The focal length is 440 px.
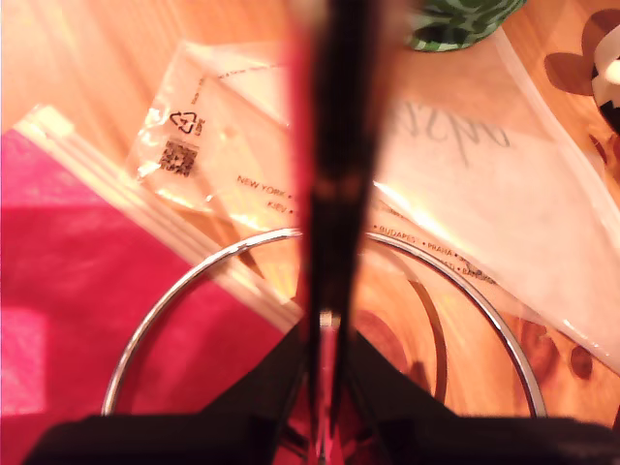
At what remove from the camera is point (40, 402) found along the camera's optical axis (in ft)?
0.464

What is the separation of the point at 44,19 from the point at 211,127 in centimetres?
7.7

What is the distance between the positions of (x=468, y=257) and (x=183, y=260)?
12.7 cm

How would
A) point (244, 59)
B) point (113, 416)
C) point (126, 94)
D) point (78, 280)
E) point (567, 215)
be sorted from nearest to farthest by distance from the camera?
point (113, 416) → point (78, 280) → point (126, 94) → point (244, 59) → point (567, 215)

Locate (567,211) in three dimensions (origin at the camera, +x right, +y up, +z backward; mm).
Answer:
(129, 12, -227)

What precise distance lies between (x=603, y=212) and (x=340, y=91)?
0.162 m

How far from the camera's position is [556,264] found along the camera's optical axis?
0.217 m

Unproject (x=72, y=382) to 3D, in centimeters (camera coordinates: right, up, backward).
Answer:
(-8.1, -4.9, -14.5)

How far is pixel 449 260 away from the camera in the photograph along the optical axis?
0.201 metres

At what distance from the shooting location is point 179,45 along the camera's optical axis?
0.616ft

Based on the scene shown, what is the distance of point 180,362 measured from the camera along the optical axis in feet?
0.513

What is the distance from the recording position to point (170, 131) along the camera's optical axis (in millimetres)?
176

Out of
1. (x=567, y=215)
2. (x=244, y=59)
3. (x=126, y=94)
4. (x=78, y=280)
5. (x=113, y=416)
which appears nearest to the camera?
(x=113, y=416)

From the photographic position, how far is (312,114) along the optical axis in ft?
0.570

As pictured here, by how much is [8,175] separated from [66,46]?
0.057m

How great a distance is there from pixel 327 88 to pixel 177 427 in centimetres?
14.1

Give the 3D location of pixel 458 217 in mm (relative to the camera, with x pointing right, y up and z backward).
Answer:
(67, 8, -208)

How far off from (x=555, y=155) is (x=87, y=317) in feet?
0.765

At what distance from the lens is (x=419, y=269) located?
0.641 ft

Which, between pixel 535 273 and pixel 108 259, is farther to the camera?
pixel 535 273

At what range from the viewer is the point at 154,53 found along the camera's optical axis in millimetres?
183

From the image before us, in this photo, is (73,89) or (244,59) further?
(244,59)

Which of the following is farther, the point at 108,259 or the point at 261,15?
the point at 261,15
